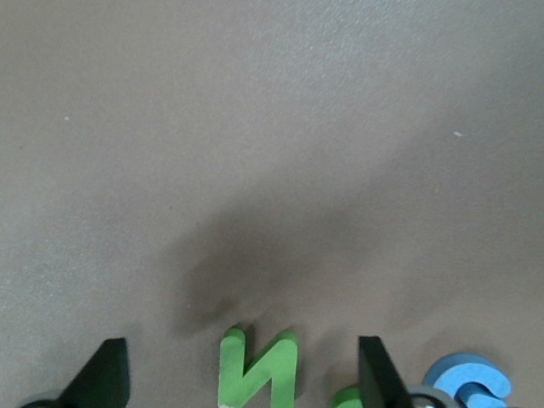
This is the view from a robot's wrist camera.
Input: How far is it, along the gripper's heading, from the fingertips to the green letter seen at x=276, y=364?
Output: 9 mm
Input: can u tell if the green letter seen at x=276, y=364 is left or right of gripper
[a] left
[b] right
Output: [b]
